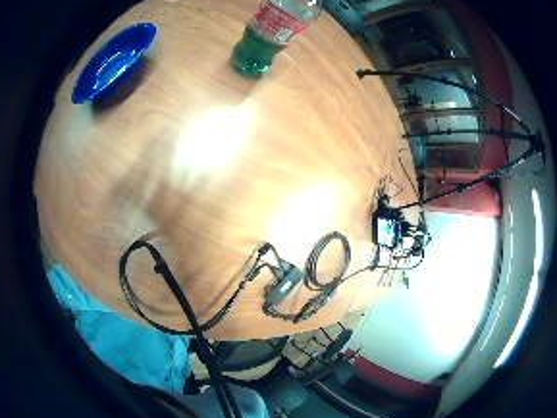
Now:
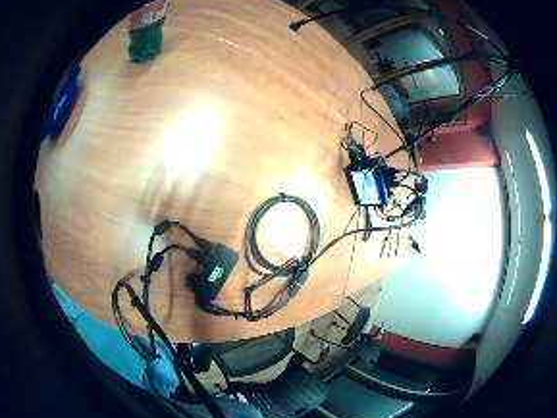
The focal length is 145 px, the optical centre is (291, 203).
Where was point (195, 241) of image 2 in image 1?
[278, 261]
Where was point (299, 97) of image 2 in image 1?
[357, 153]
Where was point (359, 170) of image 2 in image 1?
[384, 218]
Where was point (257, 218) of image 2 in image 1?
[320, 249]
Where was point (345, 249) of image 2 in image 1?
[358, 275]
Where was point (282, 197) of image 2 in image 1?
[335, 235]
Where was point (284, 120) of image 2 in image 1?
[346, 174]
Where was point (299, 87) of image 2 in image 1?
[358, 143]
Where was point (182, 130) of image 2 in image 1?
[284, 173]
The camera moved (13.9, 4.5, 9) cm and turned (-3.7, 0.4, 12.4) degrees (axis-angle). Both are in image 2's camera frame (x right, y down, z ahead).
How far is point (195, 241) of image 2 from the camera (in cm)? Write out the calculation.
Same point in image 1: (278, 261)
Lens distortion: too large to triangulate
Depth ≈ 18.6 cm
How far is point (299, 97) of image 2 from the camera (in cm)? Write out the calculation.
Same point in image 1: (357, 153)
Lens distortion: too large to triangulate
Depth ≈ 31.2 cm
